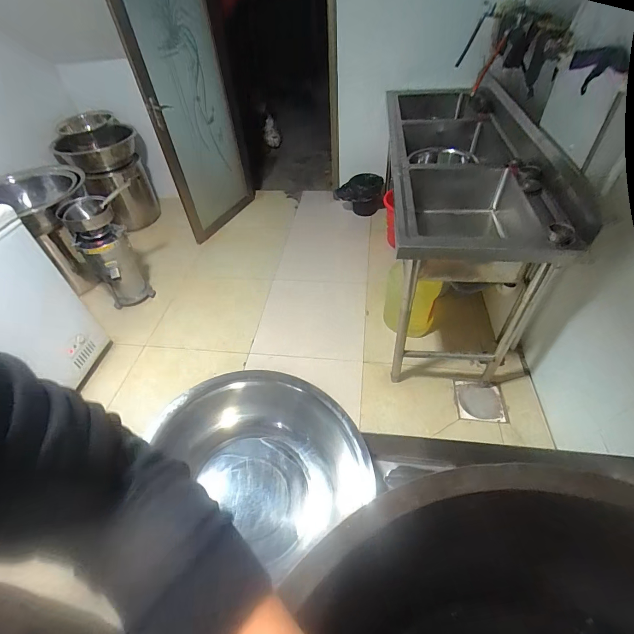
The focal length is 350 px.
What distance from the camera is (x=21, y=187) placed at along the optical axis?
187.0cm

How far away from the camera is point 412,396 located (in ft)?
5.392

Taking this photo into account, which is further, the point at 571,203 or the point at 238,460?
the point at 571,203

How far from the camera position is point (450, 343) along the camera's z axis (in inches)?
72.15

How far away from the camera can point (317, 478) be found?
66.3cm

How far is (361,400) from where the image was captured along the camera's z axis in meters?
1.677

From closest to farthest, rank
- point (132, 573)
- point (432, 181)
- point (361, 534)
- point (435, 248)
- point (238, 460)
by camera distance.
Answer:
point (132, 573) → point (361, 534) → point (238, 460) → point (435, 248) → point (432, 181)

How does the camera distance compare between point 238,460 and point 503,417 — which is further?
point 503,417

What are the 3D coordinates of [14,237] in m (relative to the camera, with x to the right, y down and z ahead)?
(-1.215, -0.318, 1.401)

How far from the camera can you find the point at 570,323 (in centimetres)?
138.3

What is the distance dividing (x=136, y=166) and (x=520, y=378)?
8.916 ft

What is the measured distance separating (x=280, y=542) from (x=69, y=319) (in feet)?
5.109

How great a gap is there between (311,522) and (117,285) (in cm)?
196.7

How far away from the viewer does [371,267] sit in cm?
212.6

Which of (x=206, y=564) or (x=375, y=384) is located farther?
(x=375, y=384)

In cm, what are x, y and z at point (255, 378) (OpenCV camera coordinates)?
(-11.5, 11.4, 65.0)

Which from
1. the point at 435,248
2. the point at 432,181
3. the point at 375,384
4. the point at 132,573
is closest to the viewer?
the point at 132,573

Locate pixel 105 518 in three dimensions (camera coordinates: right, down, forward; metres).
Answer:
(-0.149, 0.142, 0.245)

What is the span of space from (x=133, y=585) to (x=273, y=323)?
1.822 m

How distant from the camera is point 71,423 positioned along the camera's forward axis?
24.5 centimetres

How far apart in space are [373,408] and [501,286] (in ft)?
2.661

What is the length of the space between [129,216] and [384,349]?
1.983 metres

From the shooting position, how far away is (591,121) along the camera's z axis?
1.325 meters
